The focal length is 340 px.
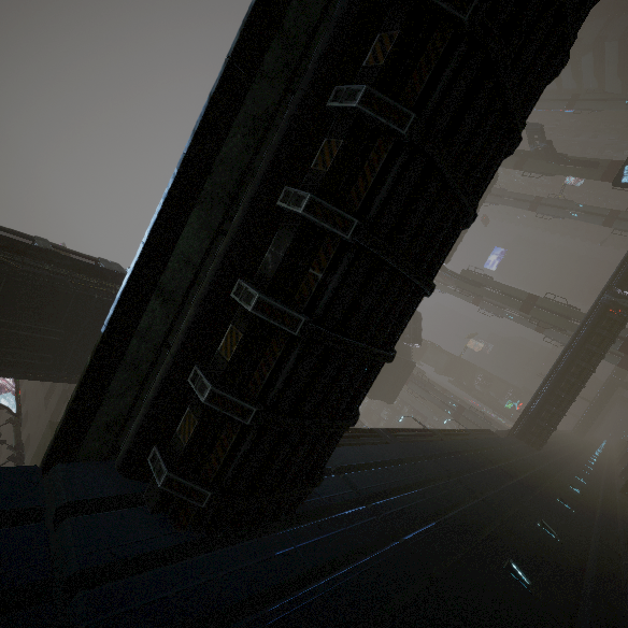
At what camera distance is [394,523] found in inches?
302

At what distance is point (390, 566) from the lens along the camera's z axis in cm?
633

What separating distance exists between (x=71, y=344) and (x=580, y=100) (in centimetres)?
6770

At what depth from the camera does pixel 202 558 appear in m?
4.55

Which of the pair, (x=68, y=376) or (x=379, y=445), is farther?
(x=68, y=376)

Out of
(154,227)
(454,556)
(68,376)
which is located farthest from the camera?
(68,376)

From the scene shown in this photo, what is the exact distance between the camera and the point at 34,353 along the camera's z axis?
14.0 m

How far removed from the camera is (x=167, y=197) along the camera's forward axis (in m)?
4.40

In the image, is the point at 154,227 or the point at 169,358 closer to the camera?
the point at 154,227

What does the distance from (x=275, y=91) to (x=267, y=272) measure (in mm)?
2553

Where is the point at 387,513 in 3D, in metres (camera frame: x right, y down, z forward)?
(1.67, 4.55, 7.91)

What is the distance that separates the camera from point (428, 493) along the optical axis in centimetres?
1003

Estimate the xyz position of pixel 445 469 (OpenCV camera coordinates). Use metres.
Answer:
(4.79, 5.66, 12.70)

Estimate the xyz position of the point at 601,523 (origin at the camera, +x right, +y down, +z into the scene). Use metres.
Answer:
(13.60, 9.89, 16.71)

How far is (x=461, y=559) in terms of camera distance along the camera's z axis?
8131 mm

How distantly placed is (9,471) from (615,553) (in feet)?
64.5

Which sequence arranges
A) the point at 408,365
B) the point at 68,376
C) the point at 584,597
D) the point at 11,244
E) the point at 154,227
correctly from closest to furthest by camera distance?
the point at 154,227
the point at 584,597
the point at 11,244
the point at 68,376
the point at 408,365

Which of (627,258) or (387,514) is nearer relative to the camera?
(387,514)

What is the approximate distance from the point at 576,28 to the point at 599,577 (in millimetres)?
14142

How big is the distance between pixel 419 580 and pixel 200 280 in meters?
6.66

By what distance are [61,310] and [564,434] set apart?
216 ft

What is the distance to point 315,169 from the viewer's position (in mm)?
4282

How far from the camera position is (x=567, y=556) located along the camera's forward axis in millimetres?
11476
